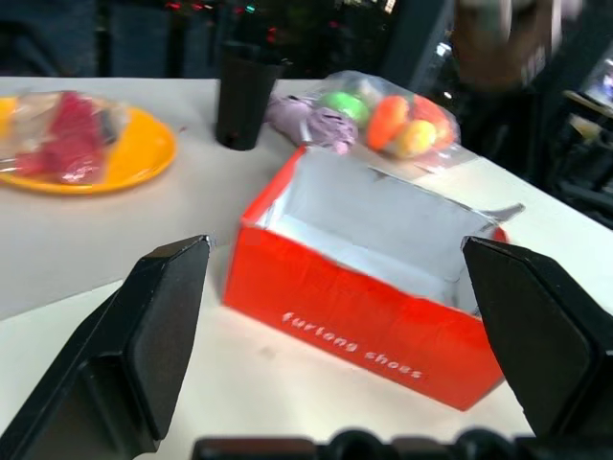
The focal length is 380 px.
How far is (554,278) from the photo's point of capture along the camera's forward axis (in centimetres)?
7.3

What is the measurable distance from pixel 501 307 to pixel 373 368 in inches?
7.82

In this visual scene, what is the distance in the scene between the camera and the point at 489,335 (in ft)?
0.297

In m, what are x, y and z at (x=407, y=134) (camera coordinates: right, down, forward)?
(0.148, -0.143, 0.557)

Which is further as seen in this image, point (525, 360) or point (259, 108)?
point (259, 108)

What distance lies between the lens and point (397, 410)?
0.827ft

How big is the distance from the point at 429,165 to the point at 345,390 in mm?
448

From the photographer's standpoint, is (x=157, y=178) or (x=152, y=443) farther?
(x=157, y=178)

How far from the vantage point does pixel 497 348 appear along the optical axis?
8.7 centimetres

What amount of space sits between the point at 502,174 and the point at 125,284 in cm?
76.3

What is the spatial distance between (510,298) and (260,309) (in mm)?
207

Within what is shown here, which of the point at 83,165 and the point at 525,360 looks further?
the point at 83,165

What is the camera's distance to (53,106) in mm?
357

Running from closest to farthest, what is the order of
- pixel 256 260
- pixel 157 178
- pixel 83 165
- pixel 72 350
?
1. pixel 72 350
2. pixel 256 260
3. pixel 83 165
4. pixel 157 178

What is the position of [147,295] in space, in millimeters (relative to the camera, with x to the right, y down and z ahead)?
(-29, 12, 68)

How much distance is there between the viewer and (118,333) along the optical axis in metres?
0.062

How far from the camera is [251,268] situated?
0.252 metres

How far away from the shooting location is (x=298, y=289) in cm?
25.0

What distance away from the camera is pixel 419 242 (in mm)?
360

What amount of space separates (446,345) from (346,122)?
342 mm

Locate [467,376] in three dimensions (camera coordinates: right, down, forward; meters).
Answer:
(0.106, 0.095, 0.246)

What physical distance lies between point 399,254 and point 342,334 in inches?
5.36

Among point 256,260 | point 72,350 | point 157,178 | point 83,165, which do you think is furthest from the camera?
point 157,178
